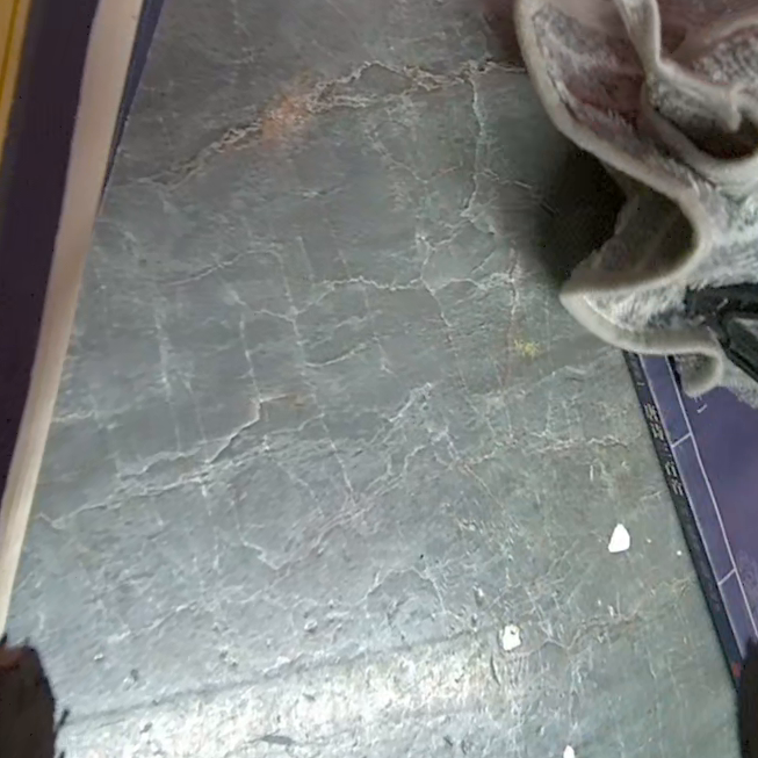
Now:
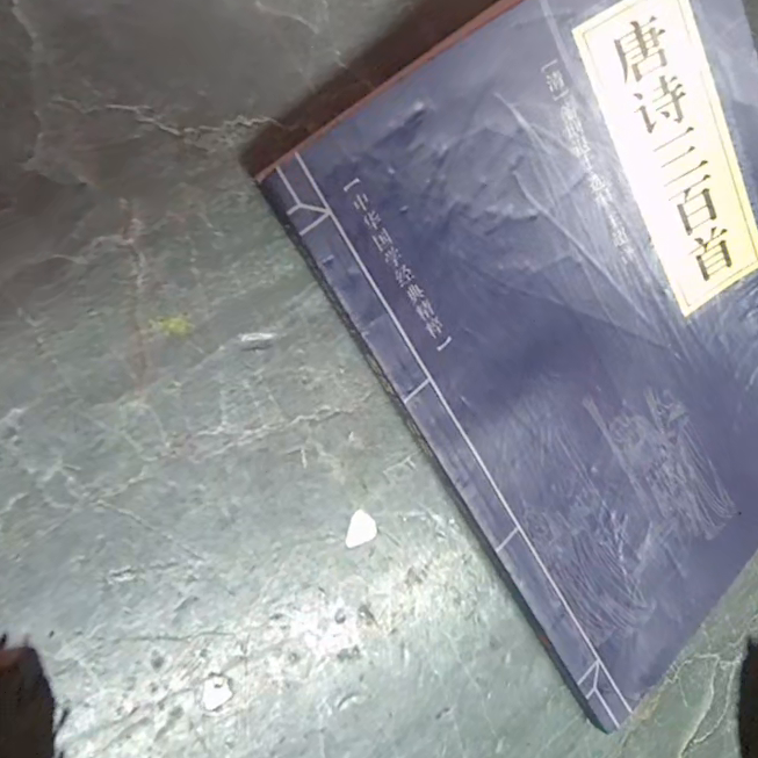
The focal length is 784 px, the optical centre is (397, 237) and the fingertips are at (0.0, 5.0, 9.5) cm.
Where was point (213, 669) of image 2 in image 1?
[512, 618]
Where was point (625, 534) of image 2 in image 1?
out of view
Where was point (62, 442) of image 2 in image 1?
[450, 415]
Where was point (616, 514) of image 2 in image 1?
out of view
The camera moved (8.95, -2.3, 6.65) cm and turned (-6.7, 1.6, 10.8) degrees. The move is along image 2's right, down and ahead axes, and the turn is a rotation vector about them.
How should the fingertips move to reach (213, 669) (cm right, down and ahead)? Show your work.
Match in image 1: (512, 618)
Lens distortion: small
With the camera's turn undone = (512, 618) rotated by (6.7, -1.6, -10.8) degrees = (543, 485)
Disparity in x = 543 − 213 = 330 px
Pixels from centre = 543 − 397 = 146 px
Depth = (focal length × move right − pixels from centre × move ahead) / disparity = (784 × 8.95 − 146 × 6.65) / 330 = (7016.8 − 970.9) / 330 = 6045.9 / 330 = 18.3 cm
Right of the camera ≈ -4.3 cm
Down from the camera ≈ 9.4 cm
From the fingertips = (right, down, depth) − fingertips = (-4.3, 9.4, 18.3) − (0.0, 5.0, 9.5) = (-4.3, 4.4, 8.8) cm
Between the fingers? no
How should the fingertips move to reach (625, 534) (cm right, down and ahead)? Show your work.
Match in image 1: out of view, so can't triangulate
Depth ≈ 23.5 cm
Right of the camera ≈ 6.8 cm
Down from the camera ≈ 8.4 cm
From the fingertips = (right, down, depth) − fingertips = (6.8, 8.4, 23.5) − (0.0, 5.0, 9.5) = (6.8, 3.4, 14.0) cm
Between the fingers? no
